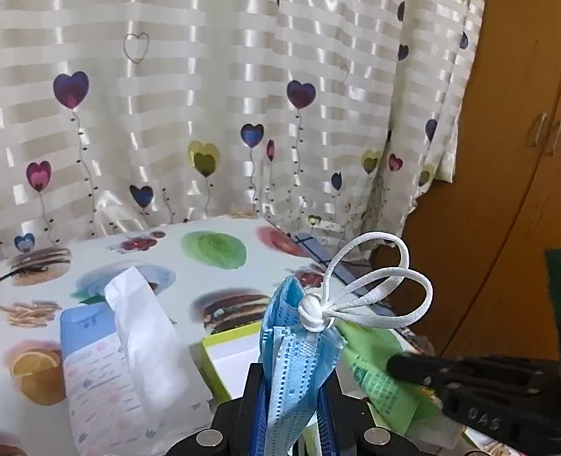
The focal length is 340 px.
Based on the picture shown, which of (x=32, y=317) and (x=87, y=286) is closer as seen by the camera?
(x=32, y=317)

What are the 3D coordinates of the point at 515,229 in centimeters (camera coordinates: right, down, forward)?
(63.6, -2.4, 75.5)

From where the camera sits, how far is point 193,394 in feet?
0.540

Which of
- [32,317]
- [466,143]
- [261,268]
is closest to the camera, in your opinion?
[32,317]

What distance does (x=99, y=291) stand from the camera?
1.120 ft

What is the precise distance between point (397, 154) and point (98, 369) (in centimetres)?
88.1

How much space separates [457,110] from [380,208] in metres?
0.384

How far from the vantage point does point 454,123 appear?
84.5 centimetres

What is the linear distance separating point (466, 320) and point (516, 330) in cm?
17.4

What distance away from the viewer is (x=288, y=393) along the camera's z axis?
0.098m

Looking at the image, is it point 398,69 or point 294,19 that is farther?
point 398,69

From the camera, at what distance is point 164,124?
54.4cm

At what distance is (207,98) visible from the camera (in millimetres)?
566

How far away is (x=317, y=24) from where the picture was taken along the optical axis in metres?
0.616

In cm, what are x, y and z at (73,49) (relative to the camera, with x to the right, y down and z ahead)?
(-31.6, -29.3, 39.4)

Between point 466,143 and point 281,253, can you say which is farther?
point 466,143

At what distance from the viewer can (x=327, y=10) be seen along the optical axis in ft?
1.977

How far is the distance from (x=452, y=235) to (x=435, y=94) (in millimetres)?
418

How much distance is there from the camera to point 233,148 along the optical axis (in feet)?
2.049

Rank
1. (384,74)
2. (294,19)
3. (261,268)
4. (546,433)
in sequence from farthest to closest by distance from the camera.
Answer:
(384,74) > (294,19) > (261,268) > (546,433)

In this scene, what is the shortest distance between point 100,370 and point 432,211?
987 millimetres

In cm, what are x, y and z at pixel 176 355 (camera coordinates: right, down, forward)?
(-6.4, 7.5, 18.5)

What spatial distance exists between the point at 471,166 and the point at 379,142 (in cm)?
28.1
